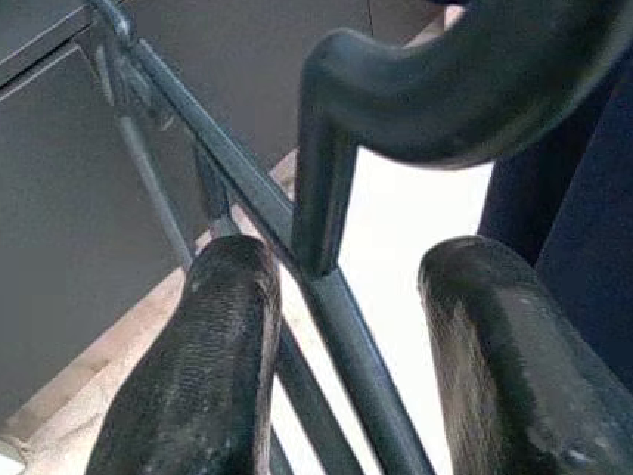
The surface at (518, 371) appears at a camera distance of 6.4 cm.
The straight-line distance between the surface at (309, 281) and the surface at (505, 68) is 5.2 cm.
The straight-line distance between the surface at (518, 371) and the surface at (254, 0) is 60.5 cm.
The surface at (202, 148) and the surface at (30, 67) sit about 42.5 cm from each other.
